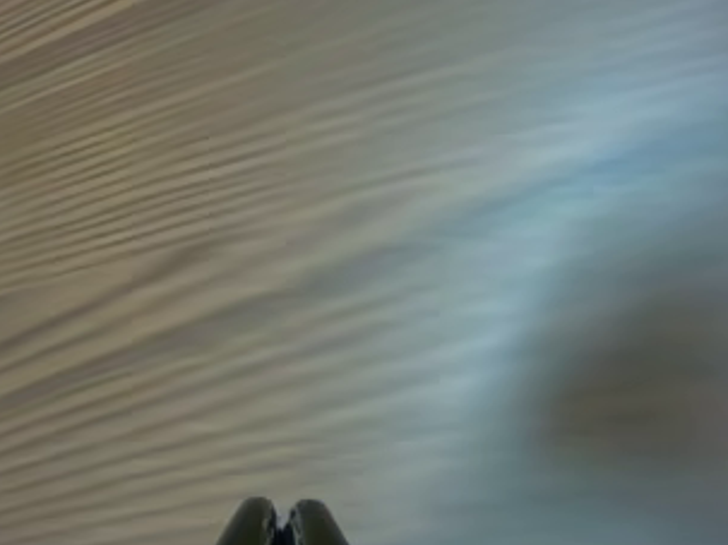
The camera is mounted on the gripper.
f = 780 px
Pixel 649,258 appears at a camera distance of 22.9 cm.
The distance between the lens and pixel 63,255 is 29.4 cm.
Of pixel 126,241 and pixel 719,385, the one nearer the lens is pixel 719,385.
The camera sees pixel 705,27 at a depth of 22.3 cm.
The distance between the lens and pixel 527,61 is 23.8 cm.
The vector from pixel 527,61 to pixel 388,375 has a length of 10.6 cm.
